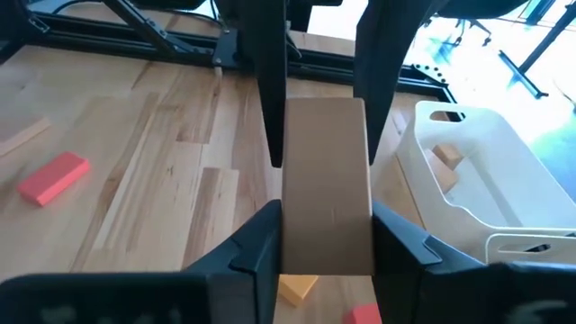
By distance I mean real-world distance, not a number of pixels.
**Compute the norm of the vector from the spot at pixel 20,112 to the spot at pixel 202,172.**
approx. 252 mm

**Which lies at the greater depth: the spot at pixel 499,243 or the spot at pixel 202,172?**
the spot at pixel 202,172

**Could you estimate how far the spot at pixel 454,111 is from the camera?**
approx. 421 mm

